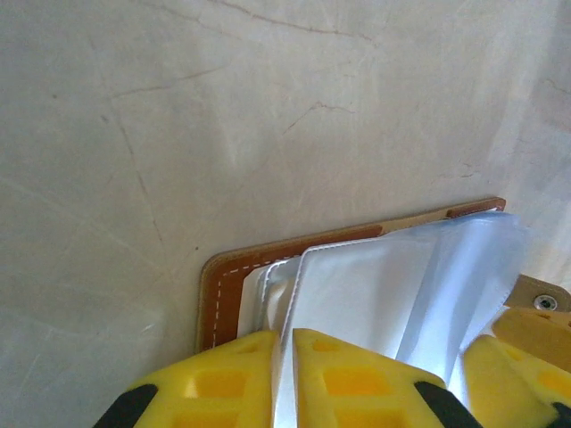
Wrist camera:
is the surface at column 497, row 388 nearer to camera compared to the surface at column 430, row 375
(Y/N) N
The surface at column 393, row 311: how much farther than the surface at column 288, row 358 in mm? 27
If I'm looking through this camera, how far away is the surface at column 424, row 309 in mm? 144
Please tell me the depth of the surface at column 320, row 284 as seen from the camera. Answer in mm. 101
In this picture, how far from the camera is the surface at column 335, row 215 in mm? 96
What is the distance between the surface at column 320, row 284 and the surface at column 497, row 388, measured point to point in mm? 77
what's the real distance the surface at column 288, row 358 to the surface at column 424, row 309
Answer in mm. 70
